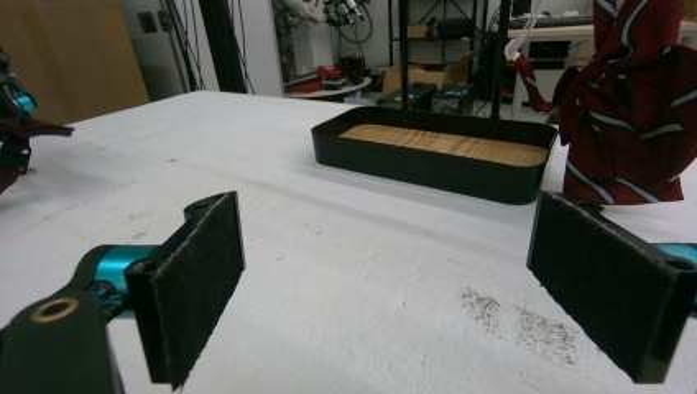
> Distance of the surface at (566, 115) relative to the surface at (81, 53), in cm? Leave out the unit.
203.4
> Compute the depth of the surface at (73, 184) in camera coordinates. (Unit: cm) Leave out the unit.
33.8
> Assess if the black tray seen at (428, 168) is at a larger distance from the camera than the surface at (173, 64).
No.
